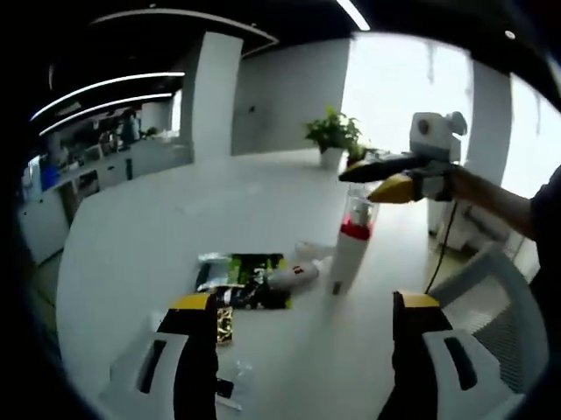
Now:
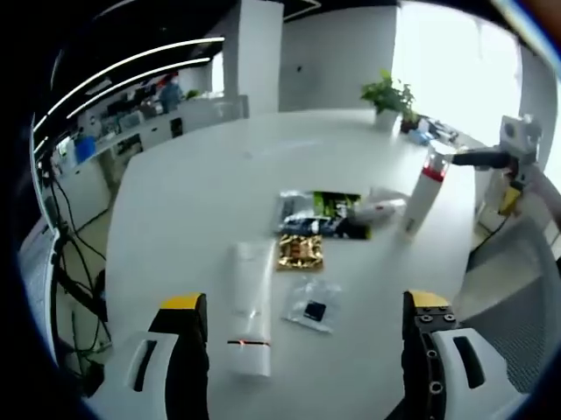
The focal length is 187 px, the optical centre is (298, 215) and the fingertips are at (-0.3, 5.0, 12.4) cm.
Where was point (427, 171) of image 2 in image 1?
[348, 227]
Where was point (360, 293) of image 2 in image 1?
[274, 371]
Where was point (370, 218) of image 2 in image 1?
[288, 284]
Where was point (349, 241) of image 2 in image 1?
[264, 311]
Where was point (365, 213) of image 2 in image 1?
[280, 279]
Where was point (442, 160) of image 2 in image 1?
[367, 210]
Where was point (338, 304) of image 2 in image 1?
[249, 383]
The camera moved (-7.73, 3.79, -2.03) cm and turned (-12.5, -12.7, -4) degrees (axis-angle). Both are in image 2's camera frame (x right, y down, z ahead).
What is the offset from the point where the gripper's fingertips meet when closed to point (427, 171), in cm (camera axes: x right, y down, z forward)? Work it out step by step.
Match in image 1: (348, 227)
Lens distortion: too large to triangulate
Estimated depth ~ 20.7 cm
Right of the camera ~ 17.7 cm
Down from the camera ~ -6.2 cm
Offset = (right, down, depth) - fingertips = (17.7, -6.2, 20.7) - (-0.3, 5.0, 12.4) = (18.0, -11.2, 8.3) cm
Would the fingertips close on that exact spot? no
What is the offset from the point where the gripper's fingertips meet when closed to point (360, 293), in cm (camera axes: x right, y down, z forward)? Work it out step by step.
Match in image 1: (274, 371)
Lens distortion: too large to triangulate
Estimated depth ~ 21.0 cm
Right of the camera ~ 7.8 cm
Down from the camera ~ 9.8 cm
Offset = (right, down, depth) - fingertips = (7.8, 9.8, 21.0) - (-0.3, 5.0, 12.4) = (8.1, 4.8, 8.6) cm
Would the fingertips close on that exact spot? no
